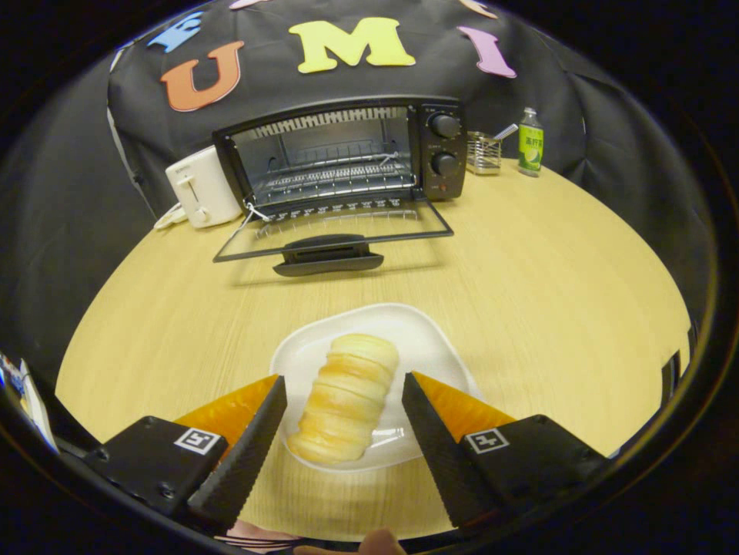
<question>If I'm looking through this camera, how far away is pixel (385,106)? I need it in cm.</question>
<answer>Around 23.5 centimeters.</answer>
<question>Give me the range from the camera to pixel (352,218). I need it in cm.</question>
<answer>Pixel (352,218) sits about 33.8 centimeters away.</answer>
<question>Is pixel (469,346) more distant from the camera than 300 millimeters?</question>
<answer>Nope</answer>
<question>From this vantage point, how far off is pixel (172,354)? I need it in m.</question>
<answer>That's 0.213 meters.</answer>
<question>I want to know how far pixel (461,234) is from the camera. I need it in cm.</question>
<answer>29.6 centimeters.</answer>
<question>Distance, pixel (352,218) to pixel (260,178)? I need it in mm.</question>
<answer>173 millimeters</answer>
